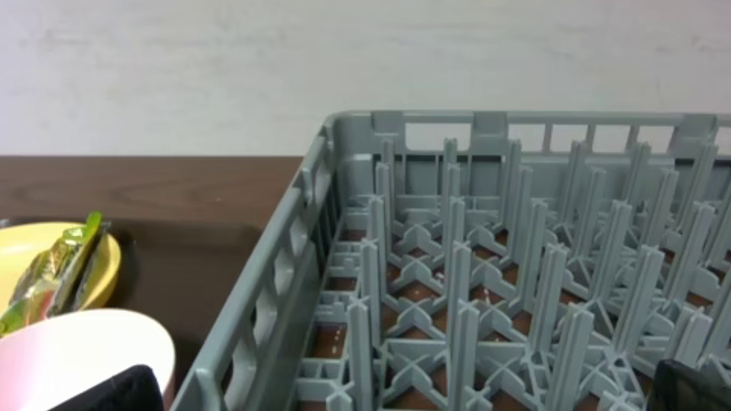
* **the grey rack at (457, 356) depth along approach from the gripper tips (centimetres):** 12.6
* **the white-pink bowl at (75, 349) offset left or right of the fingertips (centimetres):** left: 19.1
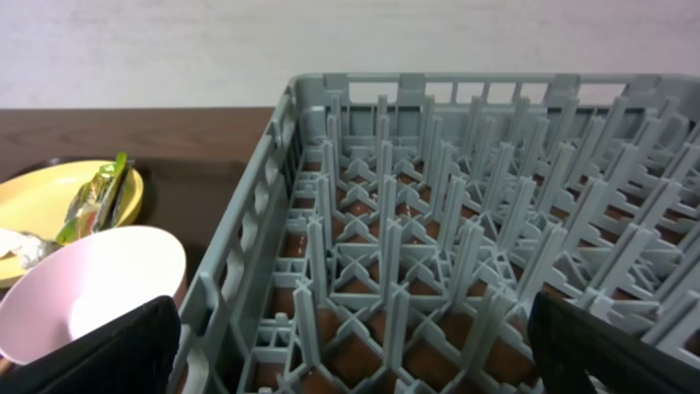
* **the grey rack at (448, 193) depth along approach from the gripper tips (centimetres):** 19.0
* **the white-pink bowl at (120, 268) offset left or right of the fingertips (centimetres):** left: 19.1
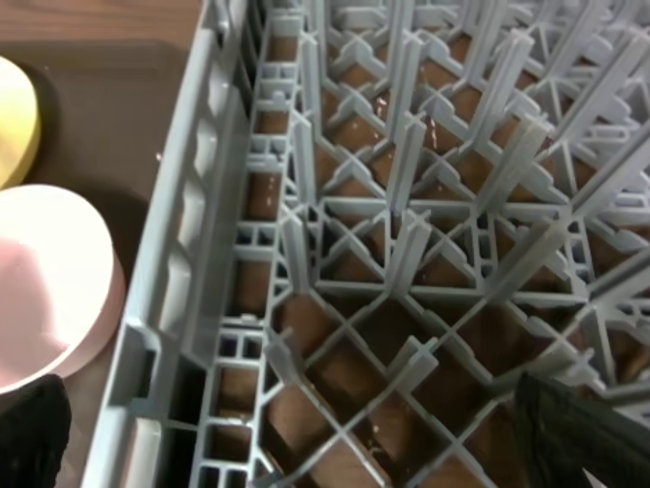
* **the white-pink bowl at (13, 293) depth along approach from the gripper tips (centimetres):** 17.2
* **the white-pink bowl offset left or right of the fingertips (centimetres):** left: 17.1
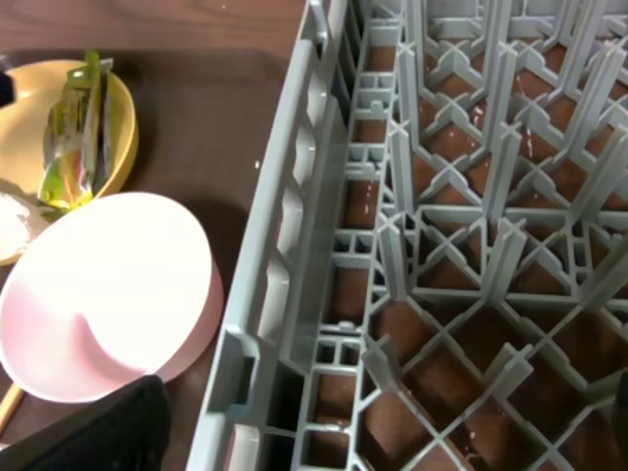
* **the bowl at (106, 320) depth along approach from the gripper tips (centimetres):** 16.2
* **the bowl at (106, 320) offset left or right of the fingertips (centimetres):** left: 17.3
